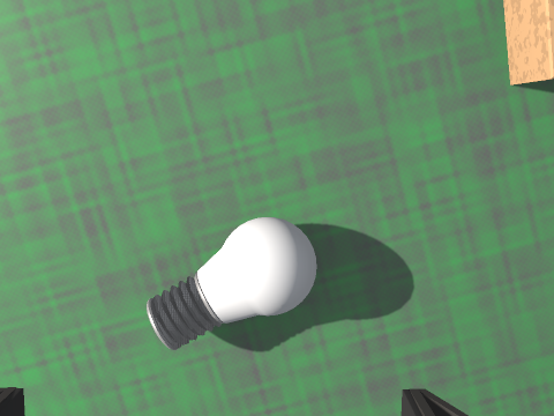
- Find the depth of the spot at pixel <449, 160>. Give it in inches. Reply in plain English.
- The camera is 11.0 inches from the spot at pixel <449, 160>.
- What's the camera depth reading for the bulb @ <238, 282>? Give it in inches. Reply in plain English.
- Roughly 9.7 inches.
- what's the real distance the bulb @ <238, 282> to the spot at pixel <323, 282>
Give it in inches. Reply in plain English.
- Straight line: 2.2 inches.
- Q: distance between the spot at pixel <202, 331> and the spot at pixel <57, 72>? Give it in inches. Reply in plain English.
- Somewhere around 5.2 inches.
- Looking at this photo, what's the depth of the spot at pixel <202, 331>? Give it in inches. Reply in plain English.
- It's roughly 10.3 inches from the lens.
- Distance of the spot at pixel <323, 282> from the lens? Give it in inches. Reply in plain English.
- Maybe 11.2 inches.
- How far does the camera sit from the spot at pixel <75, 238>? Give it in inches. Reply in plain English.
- I'd estimate 11.0 inches.
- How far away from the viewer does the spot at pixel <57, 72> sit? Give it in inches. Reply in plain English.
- Depth: 10.6 inches.
